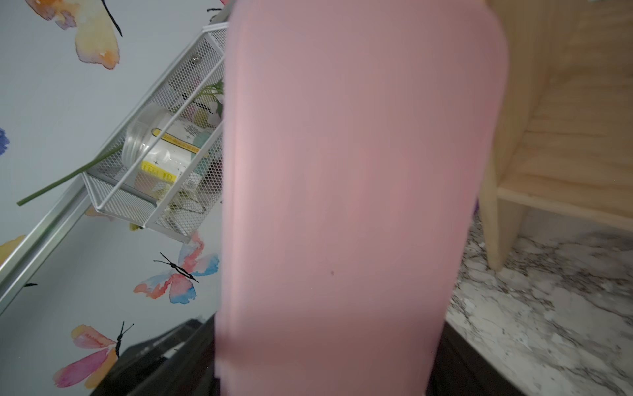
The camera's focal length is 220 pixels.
Relative to the camera, the point at (119, 370) sits at a depth of 15.2 cm.
Relative to the camera, the point at (182, 251) sits at a depth of 46.7 cm.
Relative to the camera, the point at (549, 318) sits at a depth of 27.0 cm.
Relative to the camera, the point at (132, 144) sits at a depth of 25.2 cm.
